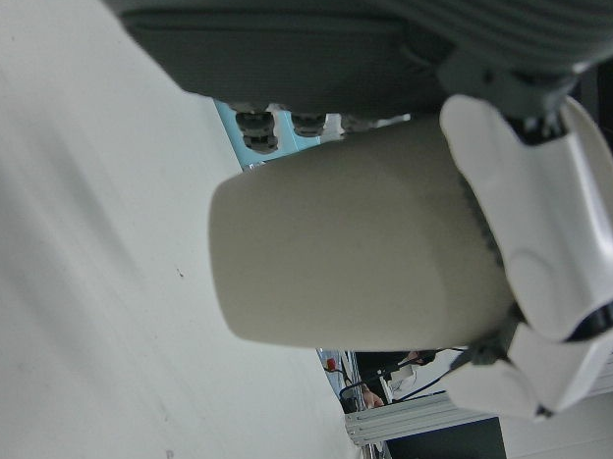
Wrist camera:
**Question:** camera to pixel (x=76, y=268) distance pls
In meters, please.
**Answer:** 0.258 meters

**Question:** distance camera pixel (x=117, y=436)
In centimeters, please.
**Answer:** 25.3 centimeters

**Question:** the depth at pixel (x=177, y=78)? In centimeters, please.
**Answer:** 9.0 centimeters

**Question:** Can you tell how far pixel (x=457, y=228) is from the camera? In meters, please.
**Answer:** 0.102 meters

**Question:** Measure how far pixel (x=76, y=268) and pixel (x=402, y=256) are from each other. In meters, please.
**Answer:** 0.216 meters

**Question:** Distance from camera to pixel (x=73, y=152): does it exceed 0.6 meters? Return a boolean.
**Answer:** false

